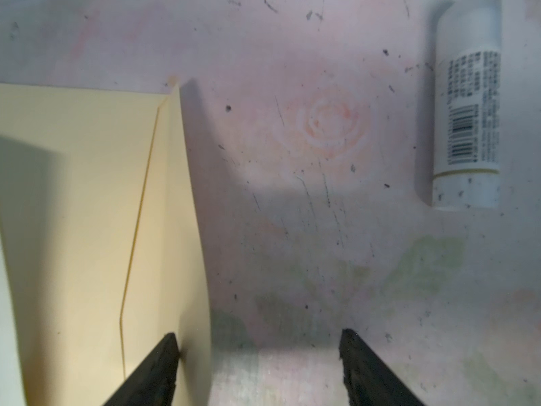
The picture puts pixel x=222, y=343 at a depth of 115 millimetres.
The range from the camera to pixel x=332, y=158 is 130 millimetres.
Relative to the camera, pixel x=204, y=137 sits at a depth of 122 millimetres.
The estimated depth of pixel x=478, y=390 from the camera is 129 millimetres.
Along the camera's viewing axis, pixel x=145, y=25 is 124 millimetres out.
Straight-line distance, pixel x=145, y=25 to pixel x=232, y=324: 157 millimetres.
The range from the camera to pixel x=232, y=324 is 116 millimetres.
